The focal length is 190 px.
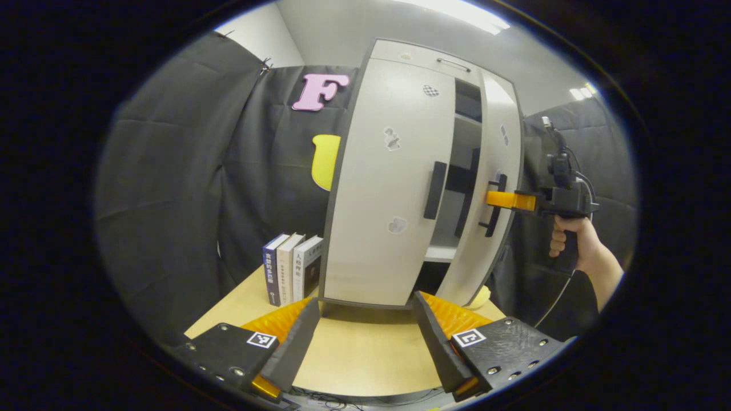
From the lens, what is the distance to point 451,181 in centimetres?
73.1

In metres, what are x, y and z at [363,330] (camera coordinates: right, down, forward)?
(-0.005, 0.489, 0.515)

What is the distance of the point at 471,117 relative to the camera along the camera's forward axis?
0.635m

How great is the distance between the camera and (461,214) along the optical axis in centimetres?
75.9

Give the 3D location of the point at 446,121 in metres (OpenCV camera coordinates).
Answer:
(0.214, -0.262, 0.393)

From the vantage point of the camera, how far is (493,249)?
0.443 m

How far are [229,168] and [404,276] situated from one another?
1.053 m

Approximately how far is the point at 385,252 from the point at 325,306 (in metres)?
0.403

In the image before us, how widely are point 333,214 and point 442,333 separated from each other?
0.400m

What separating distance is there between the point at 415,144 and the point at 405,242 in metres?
0.288

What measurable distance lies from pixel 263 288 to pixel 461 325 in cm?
81.8

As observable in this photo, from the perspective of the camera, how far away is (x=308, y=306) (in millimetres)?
120

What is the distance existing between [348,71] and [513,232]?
5.429 feet

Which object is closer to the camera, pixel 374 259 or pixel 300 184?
pixel 374 259

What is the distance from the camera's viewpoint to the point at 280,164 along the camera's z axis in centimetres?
87.4

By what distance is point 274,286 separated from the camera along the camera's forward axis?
538 mm

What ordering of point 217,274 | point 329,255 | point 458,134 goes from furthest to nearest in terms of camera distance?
1. point 217,274
2. point 458,134
3. point 329,255

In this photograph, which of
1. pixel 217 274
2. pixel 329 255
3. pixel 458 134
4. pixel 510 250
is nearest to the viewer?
pixel 329 255

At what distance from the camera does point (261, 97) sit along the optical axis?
777mm

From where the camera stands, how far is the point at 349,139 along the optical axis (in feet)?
1.343

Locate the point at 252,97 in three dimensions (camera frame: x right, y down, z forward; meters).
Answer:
(-0.685, -0.777, 0.751)

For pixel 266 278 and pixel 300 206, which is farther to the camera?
pixel 300 206

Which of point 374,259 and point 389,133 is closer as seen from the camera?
point 389,133
